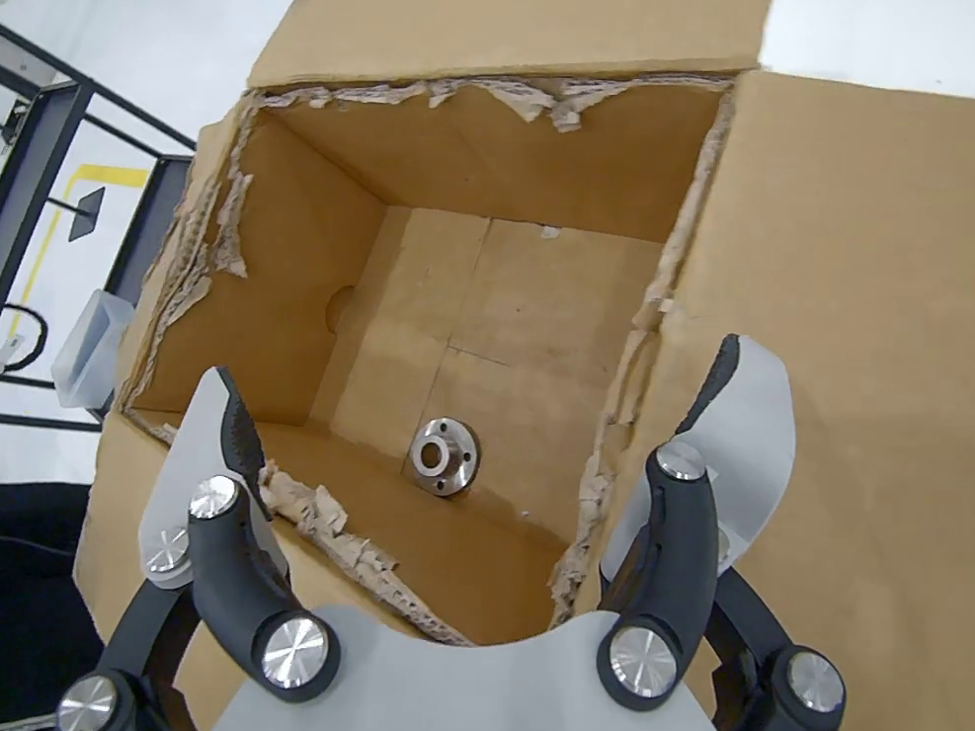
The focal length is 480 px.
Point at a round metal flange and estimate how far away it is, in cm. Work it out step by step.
Location: (445, 446)
Opposite edges: (434, 420), (456, 492)
Span in pixels = sqrt((456 - 434)^2 + (492 - 420)^2) = 75 px
Real span ≈ 5.2 cm
Distance from the camera = focal length * real span / span in pixels = 480 * 5.2 / 75 = 33.3 cm
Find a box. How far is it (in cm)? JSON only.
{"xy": [501, 183], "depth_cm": 30.3}
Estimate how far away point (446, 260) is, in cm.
38.1
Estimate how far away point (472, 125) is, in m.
0.249
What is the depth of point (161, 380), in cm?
31.1
